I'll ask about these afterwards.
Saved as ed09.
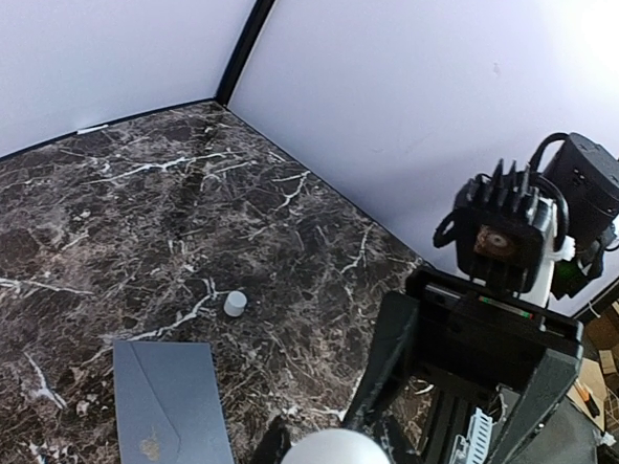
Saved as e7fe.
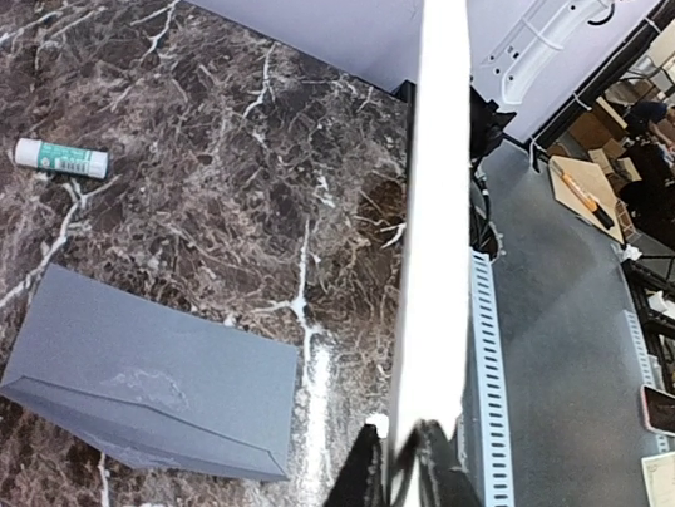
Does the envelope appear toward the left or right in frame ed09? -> left
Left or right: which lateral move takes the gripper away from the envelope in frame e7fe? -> right
